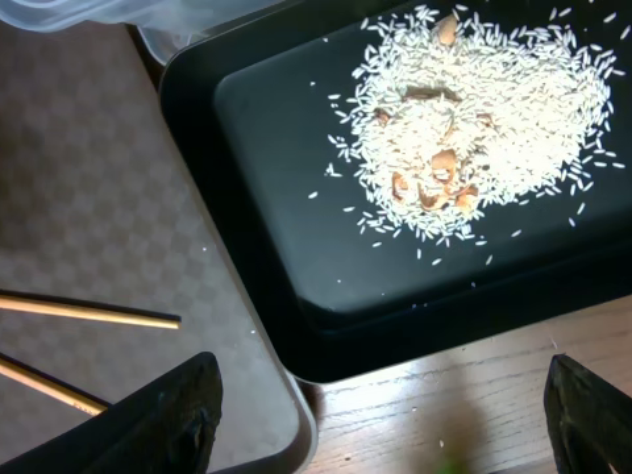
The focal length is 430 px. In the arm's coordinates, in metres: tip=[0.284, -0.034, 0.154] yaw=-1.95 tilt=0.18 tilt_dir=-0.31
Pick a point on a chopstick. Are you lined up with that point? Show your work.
Chopstick: at (99, 315)
Spot straight below the gripper: (383, 226)
Gap right in the image ≈ -0.186 m
Gap up in the image ≈ -0.063 m
Image right, in the arm's axes = (cos(yaw), sin(yaw)) = (cos(-1.95), sin(-1.95)) = (-0.370, -0.929)
Image up, in the arm's axes = (-sin(yaw), cos(yaw)) = (0.929, -0.370)
Move = gap right × image right + gap up × image up = -0.186 × (-0.370, -0.929) + (-0.063) × (0.929, -0.370) = (0.010, 0.196) m
New position = tip + move = (0.284, -0.034) + (0.010, 0.196) = (0.294, 0.162) m
Distance to move = √(0.010² + 0.196²) = 0.196 m
Lined up (within 0.02 m)? 0.196 ≥ 0.02, so no
